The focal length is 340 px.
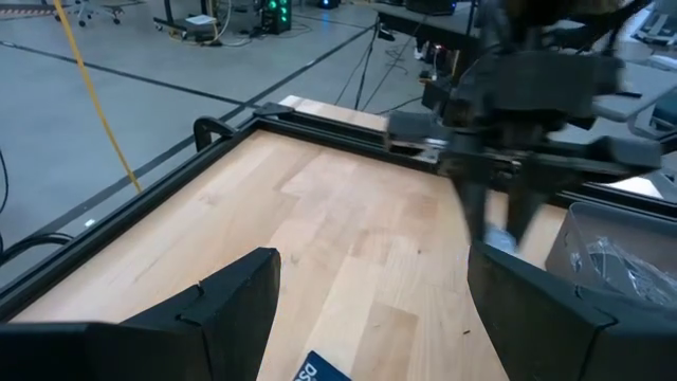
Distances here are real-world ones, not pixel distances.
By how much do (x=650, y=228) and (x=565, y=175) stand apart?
0.281 m

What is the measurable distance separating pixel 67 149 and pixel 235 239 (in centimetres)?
220.9

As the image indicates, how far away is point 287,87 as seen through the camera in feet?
10.034

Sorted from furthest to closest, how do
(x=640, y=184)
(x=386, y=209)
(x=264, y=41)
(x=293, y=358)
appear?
(x=264, y=41) → (x=640, y=184) → (x=386, y=209) → (x=293, y=358)

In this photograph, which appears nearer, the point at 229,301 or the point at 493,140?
the point at 229,301

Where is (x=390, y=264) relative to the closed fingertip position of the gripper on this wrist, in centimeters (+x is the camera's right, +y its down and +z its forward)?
(4.8, 6.3, 29.5)

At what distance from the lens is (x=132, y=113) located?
2423 mm

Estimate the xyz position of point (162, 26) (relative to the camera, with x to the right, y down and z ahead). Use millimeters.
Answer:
(-2239, -2088, 4240)

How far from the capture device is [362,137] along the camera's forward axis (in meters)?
0.628

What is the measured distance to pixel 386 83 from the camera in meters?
3.372

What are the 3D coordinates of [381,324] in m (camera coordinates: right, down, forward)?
(0.039, 0.129, 0.338)

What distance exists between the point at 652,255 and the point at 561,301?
1.514 ft

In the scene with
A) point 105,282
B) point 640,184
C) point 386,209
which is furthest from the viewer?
point 640,184

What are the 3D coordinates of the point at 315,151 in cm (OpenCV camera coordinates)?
(-4.4, -7.3, 59.0)

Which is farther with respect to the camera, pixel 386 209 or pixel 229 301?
pixel 386 209

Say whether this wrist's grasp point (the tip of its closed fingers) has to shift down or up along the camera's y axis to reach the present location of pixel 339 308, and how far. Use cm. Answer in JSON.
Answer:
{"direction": "down", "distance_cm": 9.7}

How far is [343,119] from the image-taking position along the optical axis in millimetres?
686

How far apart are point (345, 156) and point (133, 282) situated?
0.360 meters

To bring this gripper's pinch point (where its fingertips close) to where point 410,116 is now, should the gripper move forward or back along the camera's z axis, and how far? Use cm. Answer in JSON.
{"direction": "forward", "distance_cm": 13.0}

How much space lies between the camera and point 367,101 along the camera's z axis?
2.974 meters

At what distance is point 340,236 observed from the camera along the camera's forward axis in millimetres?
432

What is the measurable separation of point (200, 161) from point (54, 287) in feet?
0.771

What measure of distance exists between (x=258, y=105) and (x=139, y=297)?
2.569 metres

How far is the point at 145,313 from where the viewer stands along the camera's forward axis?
0.062 meters

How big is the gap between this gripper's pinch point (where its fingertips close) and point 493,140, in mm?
167

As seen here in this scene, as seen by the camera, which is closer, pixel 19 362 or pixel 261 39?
pixel 19 362

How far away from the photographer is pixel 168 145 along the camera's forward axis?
2140 millimetres
